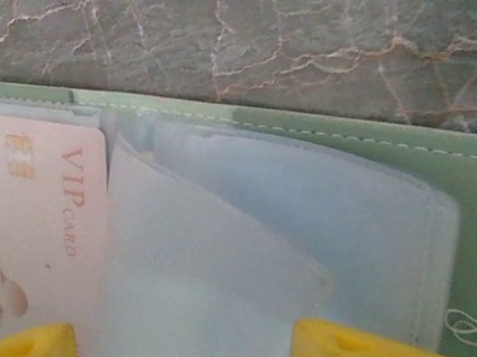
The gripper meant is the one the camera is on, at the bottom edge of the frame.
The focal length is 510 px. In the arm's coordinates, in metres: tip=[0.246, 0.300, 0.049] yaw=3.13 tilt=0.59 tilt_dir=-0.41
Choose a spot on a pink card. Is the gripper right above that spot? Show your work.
Pink card: pixel (27, 178)
Going straight down, the gripper lands at: (235, 289)
Offset right in the image ≈ -0.061 m
Offset up in the image ≈ 0.016 m
Image right, in the arm's axes = (cos(yaw), sin(yaw)) = (cos(3.13), sin(3.13)) = (-1.000, 0.012)
Image up, in the arm's axes = (-sin(yaw), cos(yaw)) = (-0.012, -1.000)
Move = offset right × image right + offset up × image up = -0.061 × (-1.000, 0.012) + 0.016 × (-0.012, -1.000) = (0.061, -0.017) m
Goal = tip + move = (0.246, 0.300) + (0.061, -0.017) = (0.307, 0.283) m
Length of the move = √(0.061² + (-0.017)²) = 0.063 m
Lined up (within 0.02 m)? 0.063 ≥ 0.02, so no
